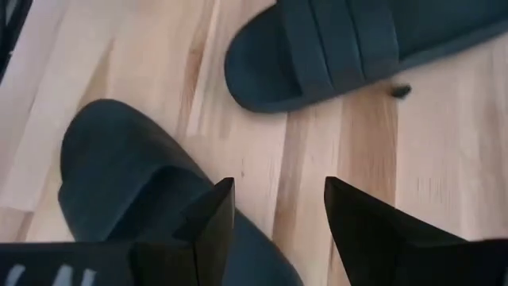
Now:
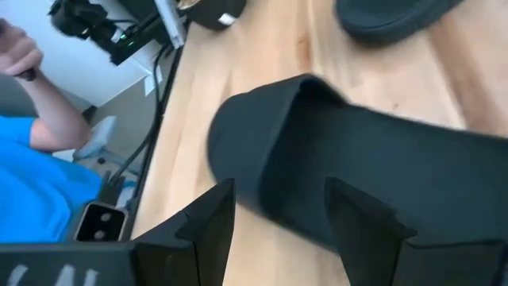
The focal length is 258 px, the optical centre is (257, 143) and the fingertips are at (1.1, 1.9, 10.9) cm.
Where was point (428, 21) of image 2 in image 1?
[290, 110]
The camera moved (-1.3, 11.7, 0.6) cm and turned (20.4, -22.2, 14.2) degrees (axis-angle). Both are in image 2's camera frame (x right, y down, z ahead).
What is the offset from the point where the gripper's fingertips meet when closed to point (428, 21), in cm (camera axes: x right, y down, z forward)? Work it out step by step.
Match in image 1: (290, 110)
Lens distortion: small
Corrected for the turn = (290, 110) rotated by (-20.4, 22.2, -14.2) degrees = (405, 183)
Disparity in y = 183 − 21 = 162 px
Pixels from centre = 183 − 143 = 40 px
Depth = (focal length × move down − pixels from centre × move ahead) / disparity = (258 × 11.7 − 40 × 0.6) / 162 = (3018.6 − 24) / 162 = 2994.6 / 162 = 18.5 cm
Right of the camera ≈ 12.4 cm
Down from the camera ≈ -8.9 cm
From the fingertips = (right, down, depth) − fingertips = (12.4, -8.9, 18.5) − (1.1, 1.9, 10.9) = (11.3, -10.8, 7.6) cm
Between the fingers? no
